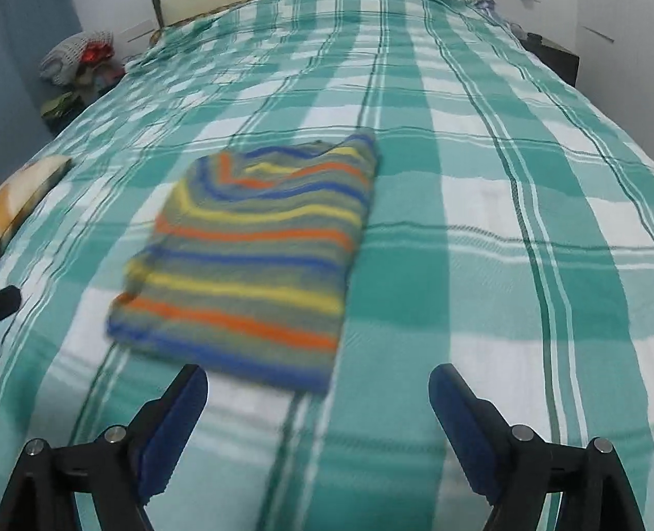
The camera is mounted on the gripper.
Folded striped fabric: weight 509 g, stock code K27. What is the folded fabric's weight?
The folded striped fabric weighs 509 g.

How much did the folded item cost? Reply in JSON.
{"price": null, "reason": "can't tell from the photo"}

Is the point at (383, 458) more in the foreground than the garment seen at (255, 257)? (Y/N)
Y

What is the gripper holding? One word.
Nothing

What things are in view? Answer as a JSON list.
["bed", "plaid bedsheet", "folded striped knit fabric", "gripper fingers"]

